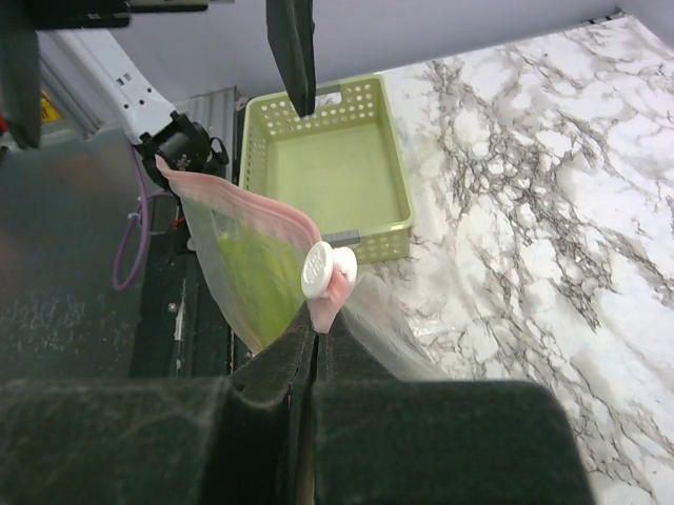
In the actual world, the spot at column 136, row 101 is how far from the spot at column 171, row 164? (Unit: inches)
Looks like 3.2 inches.
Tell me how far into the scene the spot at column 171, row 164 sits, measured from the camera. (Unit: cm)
Depth: 52.1 centimetres.
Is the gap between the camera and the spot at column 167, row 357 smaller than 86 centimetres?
Yes.
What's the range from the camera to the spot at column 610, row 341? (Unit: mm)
Roughly 427 millimetres.
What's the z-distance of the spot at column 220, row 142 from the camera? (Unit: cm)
I'd say 65.5 centimetres.
